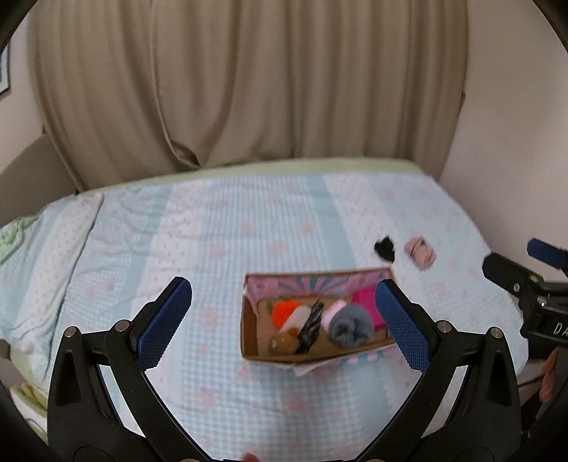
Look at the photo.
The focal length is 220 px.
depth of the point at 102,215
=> 67.7cm
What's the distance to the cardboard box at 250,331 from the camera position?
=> 37.3cm
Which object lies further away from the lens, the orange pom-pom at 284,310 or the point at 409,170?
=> the point at 409,170
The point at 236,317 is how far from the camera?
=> 44.2cm
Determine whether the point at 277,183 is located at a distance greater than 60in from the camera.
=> no
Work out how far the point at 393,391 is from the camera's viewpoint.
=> 29.7cm
